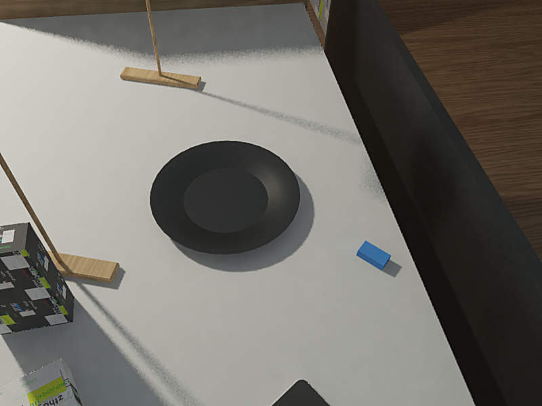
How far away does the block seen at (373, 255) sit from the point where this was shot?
The z-distance from the camera to the block seen at (373, 255) is 68.8 centimetres.
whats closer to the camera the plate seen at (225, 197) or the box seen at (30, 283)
Out of the plate seen at (225, 197) and the box seen at (30, 283), closest to the camera is the box.
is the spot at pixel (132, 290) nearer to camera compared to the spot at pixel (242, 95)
yes
